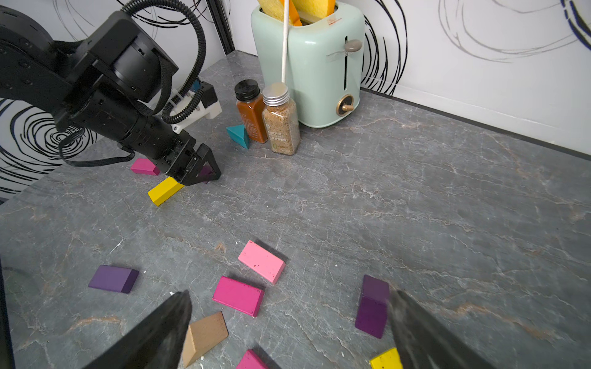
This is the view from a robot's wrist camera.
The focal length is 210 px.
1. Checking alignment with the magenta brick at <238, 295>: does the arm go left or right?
left
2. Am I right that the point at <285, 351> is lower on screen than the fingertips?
yes
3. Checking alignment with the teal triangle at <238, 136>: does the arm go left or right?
left
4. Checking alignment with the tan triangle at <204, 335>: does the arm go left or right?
left
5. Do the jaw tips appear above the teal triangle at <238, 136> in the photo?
no
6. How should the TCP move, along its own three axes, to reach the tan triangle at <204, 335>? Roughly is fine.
left 10 cm; down 16 cm; forward 8 cm
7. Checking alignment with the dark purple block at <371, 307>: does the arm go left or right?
right
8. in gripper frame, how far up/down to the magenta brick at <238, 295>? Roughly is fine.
down 15 cm
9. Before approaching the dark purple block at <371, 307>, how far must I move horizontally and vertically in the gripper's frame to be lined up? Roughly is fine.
right 9 cm; down 13 cm
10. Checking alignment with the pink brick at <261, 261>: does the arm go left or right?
left
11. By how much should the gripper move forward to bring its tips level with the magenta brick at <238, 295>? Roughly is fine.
11 cm
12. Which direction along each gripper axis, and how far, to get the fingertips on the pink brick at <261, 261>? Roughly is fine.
left 4 cm; down 13 cm; forward 14 cm
